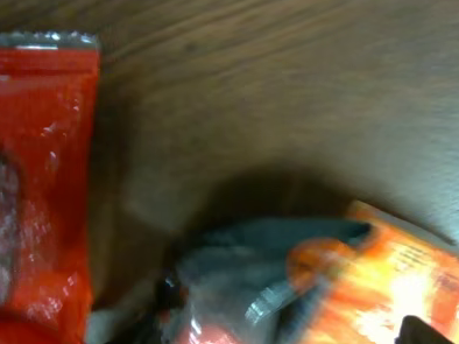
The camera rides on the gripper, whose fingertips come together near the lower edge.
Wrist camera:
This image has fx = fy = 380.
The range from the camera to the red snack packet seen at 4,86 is 11.1 centimeters.
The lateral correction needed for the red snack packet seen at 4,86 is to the left.
